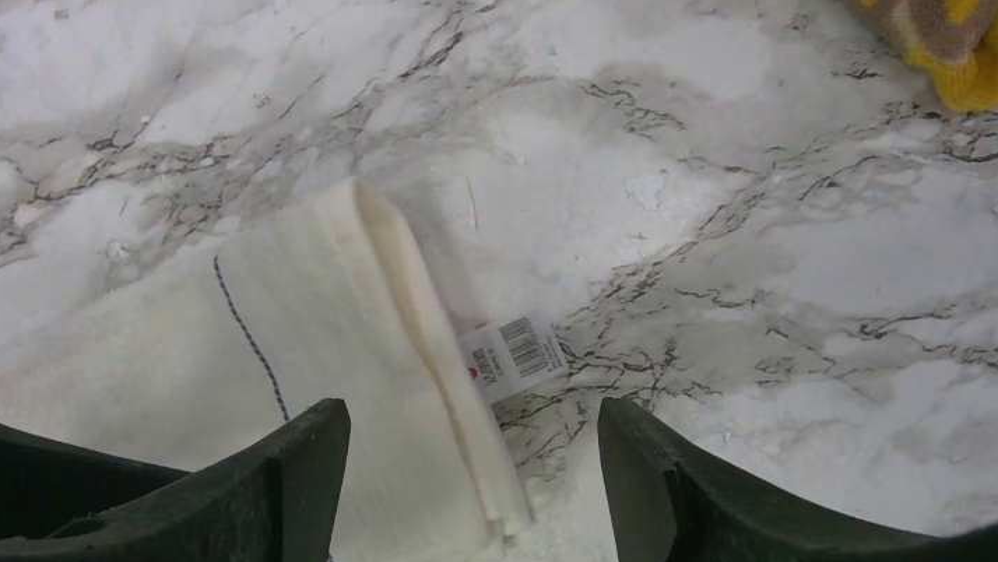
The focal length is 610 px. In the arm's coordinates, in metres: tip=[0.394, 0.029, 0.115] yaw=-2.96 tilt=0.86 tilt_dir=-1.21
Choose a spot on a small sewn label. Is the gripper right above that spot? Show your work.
Small sewn label: at (512, 350)
Spot straight below the gripper: (531, 373)
Error right in the image ≈ -0.007 m
Error up in the image ≈ 0.009 m
Image right, in the arm's axes = (cos(yaw), sin(yaw)) = (cos(-2.96), sin(-2.96)) = (-0.984, -0.181)
Image up, in the arm's axes = (-sin(yaw), cos(yaw)) = (0.181, -0.984)
Move = error right × image right + error up × image up = -0.007 × (-0.984, -0.181) + 0.009 × (0.181, -0.984) = (0.009, -0.008) m
Target = tip + move = (0.394, 0.029) + (0.009, -0.008) = (0.403, 0.021) m
Distance to move = √(0.009² + (-0.008)²) = 0.012 m
Lined up (within 0.02 m)? 0.012 < 0.02, so yes
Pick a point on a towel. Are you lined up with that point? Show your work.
Towel: at (993, 45)
Spot straight below the gripper: (531, 373)
Error right in the image ≈ 0.152 m
Error up in the image ≈ 0.109 m
Image right, in the arm's axes = (cos(yaw), sin(yaw)) = (cos(-2.96), sin(-2.96)) = (-0.984, -0.181)
Image up, in the arm's axes = (-sin(yaw), cos(yaw)) = (0.181, -0.984)
Move = error right × image right + error up × image up = 0.152 × (-0.984, -0.181) + 0.109 × (0.181, -0.984) = (-0.130, -0.135) m
Target = tip + move = (0.394, 0.029) + (-0.130, -0.135) = (0.264, -0.106) m
Distance to move = √((-0.130)² + (-0.135)²) = 0.187 m
Lined up (within 0.02 m)? 0.187 ≥ 0.02, so no
